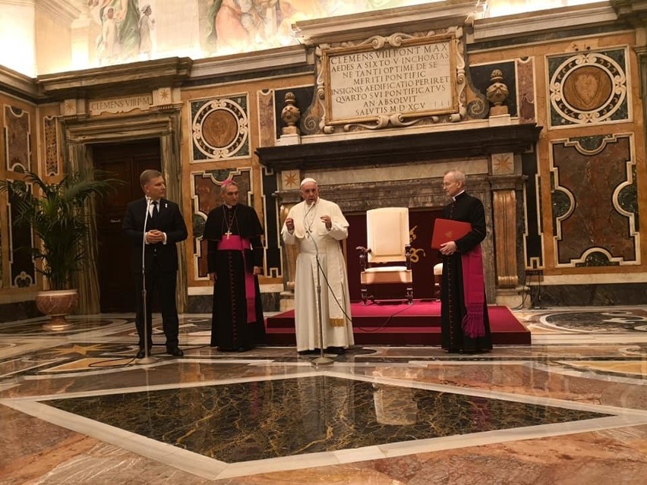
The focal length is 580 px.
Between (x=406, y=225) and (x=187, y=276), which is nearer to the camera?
(x=406, y=225)

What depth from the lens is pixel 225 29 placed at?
8.84 metres

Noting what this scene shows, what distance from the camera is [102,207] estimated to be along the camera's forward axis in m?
9.41

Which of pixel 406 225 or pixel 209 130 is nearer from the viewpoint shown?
pixel 406 225

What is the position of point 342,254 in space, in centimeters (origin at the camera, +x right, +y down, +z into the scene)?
(15, 10, 472)

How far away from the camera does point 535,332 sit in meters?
5.33

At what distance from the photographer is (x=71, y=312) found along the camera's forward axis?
777 centimetres

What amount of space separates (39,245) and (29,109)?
84.7 inches

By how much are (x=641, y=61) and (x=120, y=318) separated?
7.91 m

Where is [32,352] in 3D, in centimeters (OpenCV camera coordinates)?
(-274, 104, 546)

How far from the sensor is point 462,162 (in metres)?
7.68

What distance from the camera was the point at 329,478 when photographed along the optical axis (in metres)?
2.02

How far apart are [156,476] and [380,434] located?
0.93 metres

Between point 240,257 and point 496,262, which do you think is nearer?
point 240,257

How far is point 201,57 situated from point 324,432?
753 centimetres

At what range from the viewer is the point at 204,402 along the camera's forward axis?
319 cm

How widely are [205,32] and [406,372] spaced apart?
6910mm

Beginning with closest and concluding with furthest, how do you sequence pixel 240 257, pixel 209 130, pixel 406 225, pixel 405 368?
pixel 405 368, pixel 240 257, pixel 406 225, pixel 209 130

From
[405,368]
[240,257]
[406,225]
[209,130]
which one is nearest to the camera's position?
[405,368]

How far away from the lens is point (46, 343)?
19.8 ft

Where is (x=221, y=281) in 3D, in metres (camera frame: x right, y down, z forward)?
(-0.88, 0.33, 4.99)

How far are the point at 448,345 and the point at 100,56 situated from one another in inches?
302

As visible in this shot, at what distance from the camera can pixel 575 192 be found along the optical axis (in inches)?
295
